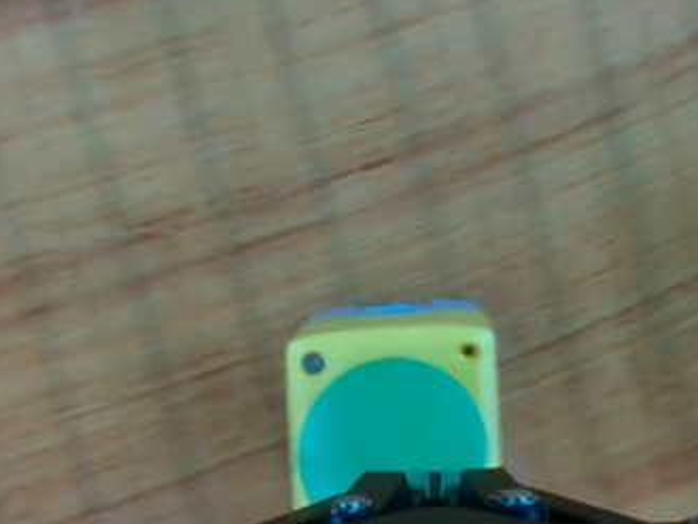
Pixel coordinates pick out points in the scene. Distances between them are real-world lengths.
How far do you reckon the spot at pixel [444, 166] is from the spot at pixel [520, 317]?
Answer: 7 centimeters.
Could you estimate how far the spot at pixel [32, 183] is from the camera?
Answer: 39 centimeters.
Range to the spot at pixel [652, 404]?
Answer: 39 centimeters.
